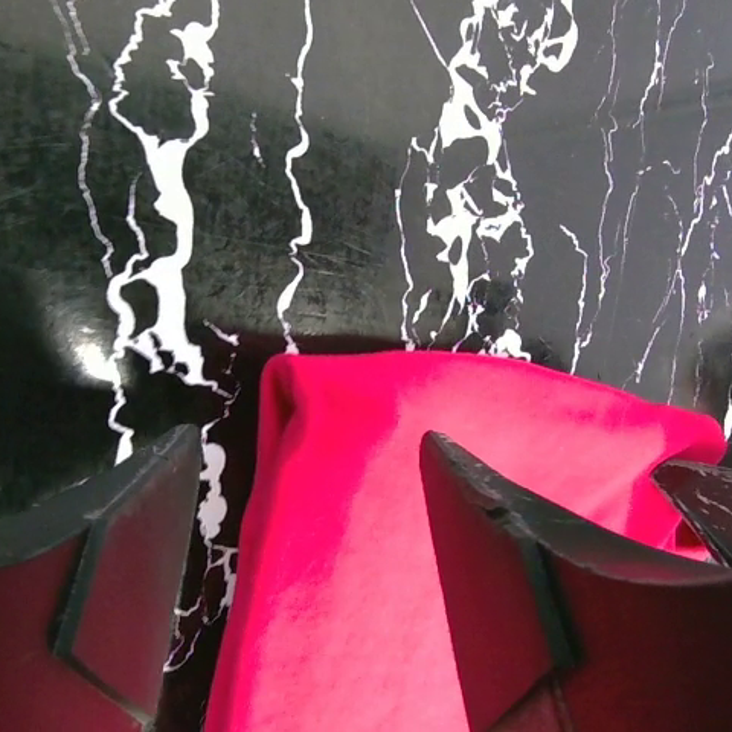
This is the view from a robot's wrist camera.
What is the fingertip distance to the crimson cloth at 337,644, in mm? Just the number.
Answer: 70
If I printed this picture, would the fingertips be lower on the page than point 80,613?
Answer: no
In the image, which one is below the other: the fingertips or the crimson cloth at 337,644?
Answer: the crimson cloth at 337,644
